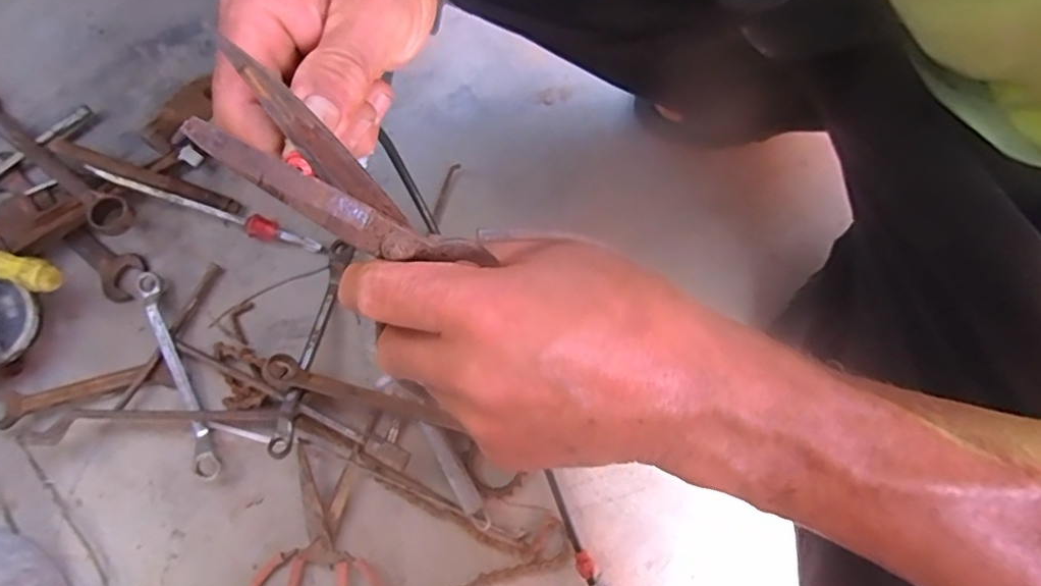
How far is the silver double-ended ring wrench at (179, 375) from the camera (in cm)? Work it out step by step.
Edges: (144, 272), (211, 479)
Physical size across the view ~ 22.3 cm
Size in pixels = sqrt((211 - 144)**2 + (479 - 272)**2) = 218 px
Focal length ~ 580 px
Depth = focal length * physical size / size in pixels = 580 * 22.3 / 218 = 59.3 cm
